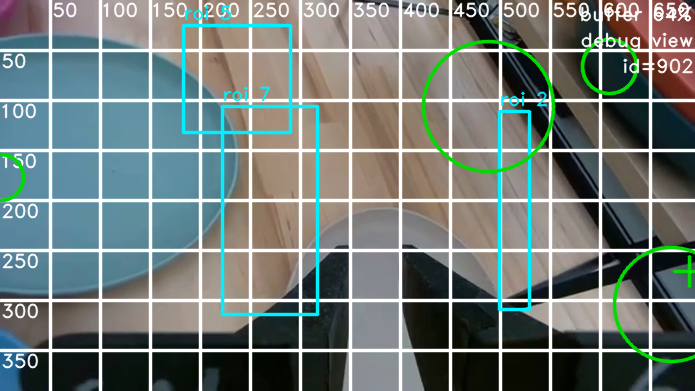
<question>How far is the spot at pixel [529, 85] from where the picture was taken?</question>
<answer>Around 48.3 cm</answer>
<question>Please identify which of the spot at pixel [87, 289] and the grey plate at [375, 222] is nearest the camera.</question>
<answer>The spot at pixel [87, 289]</answer>
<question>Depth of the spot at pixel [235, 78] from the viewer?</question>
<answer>Around 31.5 cm</answer>
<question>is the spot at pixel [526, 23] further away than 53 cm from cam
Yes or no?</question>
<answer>No</answer>
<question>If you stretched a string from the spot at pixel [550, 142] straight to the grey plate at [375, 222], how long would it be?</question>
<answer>Around 30.7 cm</answer>
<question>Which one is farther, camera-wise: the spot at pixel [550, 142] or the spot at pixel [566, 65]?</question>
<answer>The spot at pixel [550, 142]</answer>
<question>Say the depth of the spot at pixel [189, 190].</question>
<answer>Around 25.2 cm</answer>
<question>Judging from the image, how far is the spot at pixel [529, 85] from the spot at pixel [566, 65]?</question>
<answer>Around 27.0 cm</answer>
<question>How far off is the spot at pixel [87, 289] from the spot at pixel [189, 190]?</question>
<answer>Around 8.7 cm</answer>
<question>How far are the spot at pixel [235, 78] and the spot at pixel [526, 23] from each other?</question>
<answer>Around 24.1 cm</answer>
